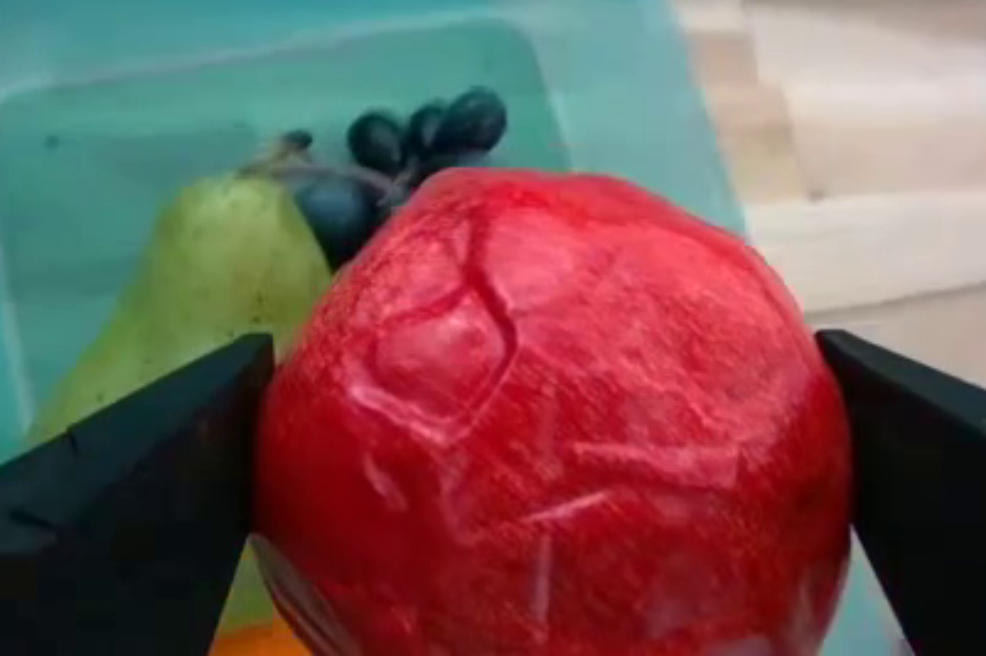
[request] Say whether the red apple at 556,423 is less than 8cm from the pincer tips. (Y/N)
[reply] Y
